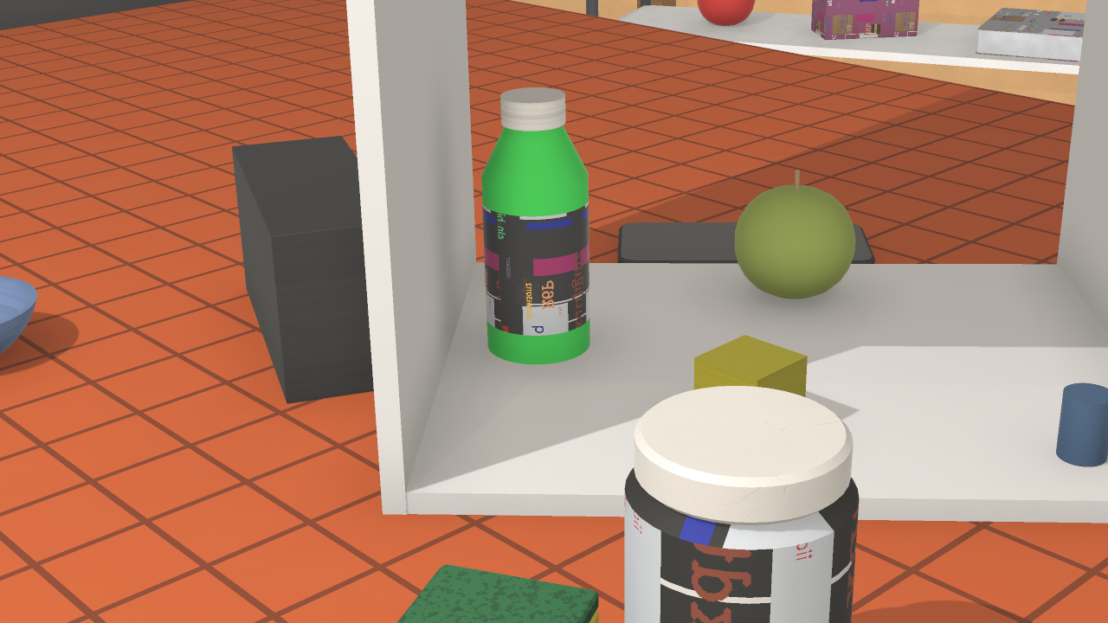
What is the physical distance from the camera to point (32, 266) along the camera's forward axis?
0.88 meters

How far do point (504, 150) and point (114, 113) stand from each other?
62.9 cm

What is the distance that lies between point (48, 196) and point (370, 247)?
52.7 cm

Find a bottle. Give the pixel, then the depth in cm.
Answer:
(536, 234), 68.9 cm

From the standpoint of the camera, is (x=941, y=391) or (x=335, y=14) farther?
(x=335, y=14)

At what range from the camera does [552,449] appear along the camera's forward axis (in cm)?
63.2

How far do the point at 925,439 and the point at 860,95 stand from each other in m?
0.64

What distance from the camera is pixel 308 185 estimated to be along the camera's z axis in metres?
0.74

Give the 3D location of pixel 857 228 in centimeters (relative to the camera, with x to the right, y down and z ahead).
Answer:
(18.1, -5.0, 89.3)

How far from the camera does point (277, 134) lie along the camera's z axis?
1145 mm

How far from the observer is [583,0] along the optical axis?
3737 mm

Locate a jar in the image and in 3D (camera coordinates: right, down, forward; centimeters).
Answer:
[740,510], at (5.1, 5.5, 41.2)

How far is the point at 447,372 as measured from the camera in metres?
0.71

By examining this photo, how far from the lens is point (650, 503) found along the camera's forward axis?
0.43 m

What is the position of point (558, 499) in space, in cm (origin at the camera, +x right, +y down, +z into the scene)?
(0.2, 7.5, 59.7)

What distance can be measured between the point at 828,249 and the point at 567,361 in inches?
5.82

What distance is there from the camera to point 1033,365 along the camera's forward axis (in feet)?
2.30

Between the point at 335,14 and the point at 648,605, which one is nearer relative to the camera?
the point at 648,605

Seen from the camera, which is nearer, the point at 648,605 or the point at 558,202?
the point at 648,605
